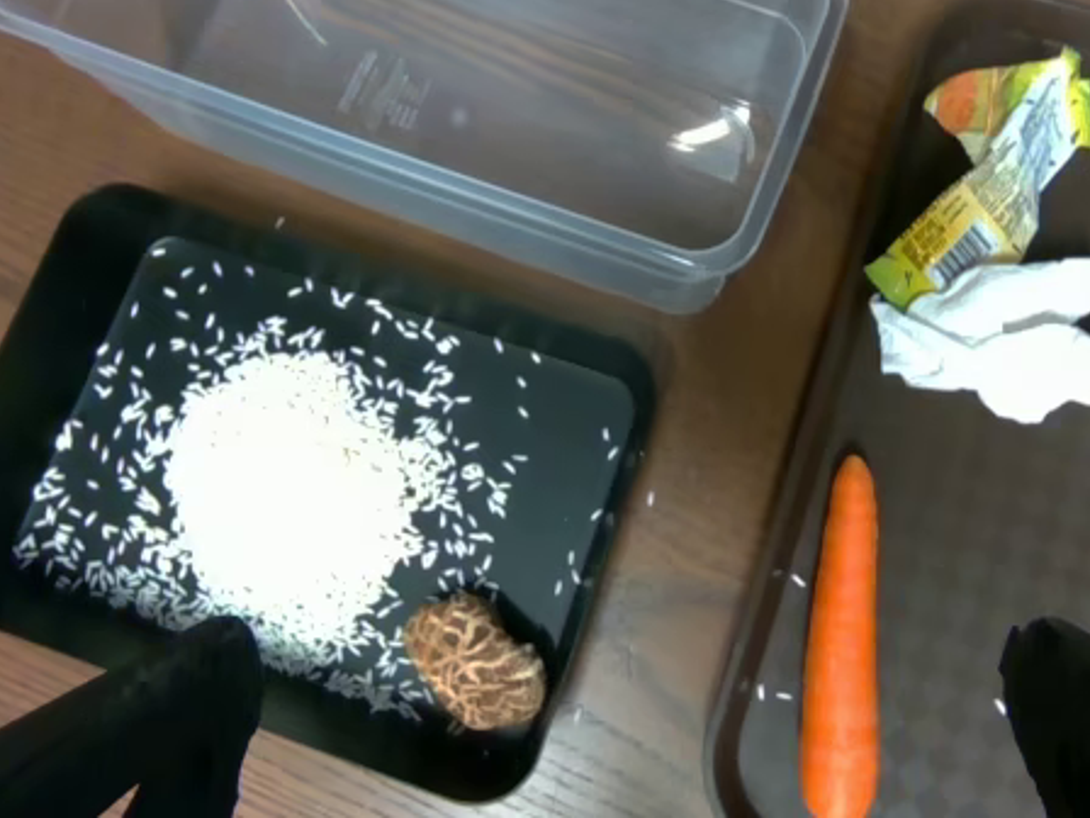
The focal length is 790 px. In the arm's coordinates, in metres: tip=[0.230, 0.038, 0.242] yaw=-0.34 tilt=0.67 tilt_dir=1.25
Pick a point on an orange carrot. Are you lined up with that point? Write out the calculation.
Orange carrot: at (840, 736)
Going straight down, the gripper lands at: (642, 581)
Error right in the picture ~ 0.076 m
Error up in the picture ~ -0.057 m
Picture right, in the arm's axes = (cos(yaw), sin(yaw)) = (cos(-0.34), sin(-0.34)) = (0.943, -0.333)
Picture up, in the arm's axes = (-sin(yaw), cos(yaw)) = (0.333, 0.943)
Move = error right * picture right + error up * picture up = 0.076 * (0.943, -0.333) + (-0.057) * (0.333, 0.943) = (0.053, -0.079) m
Goal = tip + move = (0.230, 0.038) + (0.053, -0.079) = (0.283, -0.041) m
Distance to move = sqrt(0.053**2 + (-0.079)**2) = 0.095 m
Lined up (within 0.02 m)? 0.095 >= 0.02, so no
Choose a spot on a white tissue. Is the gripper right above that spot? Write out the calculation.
White tissue: at (986, 339)
Going straight down, the gripper lands at: (642, 581)
Error right in the picture ~ 0.141 m
Error up in the picture ~ 0.099 m
Picture right, in the arm's axes = (cos(yaw), sin(yaw)) = (cos(-0.34), sin(-0.34)) = (0.943, -0.333)
Picture up, in the arm's axes = (-sin(yaw), cos(yaw)) = (0.333, 0.943)
Move = error right * picture right + error up * picture up = 0.141 * (0.943, -0.333) + 0.099 * (0.333, 0.943) = (0.166, 0.046) m
Goal = tip + move = (0.230, 0.038) + (0.166, 0.046) = (0.396, 0.084) m
Distance to move = sqrt(0.166**2 + 0.046**2) = 0.172 m
Lined up (within 0.02 m)? 0.172 >= 0.02, so no
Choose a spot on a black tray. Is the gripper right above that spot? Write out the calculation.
Black tray: at (587, 371)
Going straight down, the gripper lands at: (642, 581)
Error right in the picture ~ -0.026 m
Error up in the picture ~ 0.093 m
Picture right, in the arm's axes = (cos(yaw), sin(yaw)) = (cos(-0.34), sin(-0.34)) = (0.943, -0.333)
Picture up, in the arm's axes = (-sin(yaw), cos(yaw)) = (0.333, 0.943)
Move = error right * picture right + error up * picture up = -0.026 * (0.943, -0.333) + 0.093 * (0.333, 0.943) = (0.006, 0.096) m
Goal = tip + move = (0.230, 0.038) + (0.006, 0.096) = (0.236, 0.134) m
Distance to move = sqrt(0.006**2 + 0.096**2) = 0.096 m
Lined up (within 0.02 m)? 0.096 >= 0.02, so no
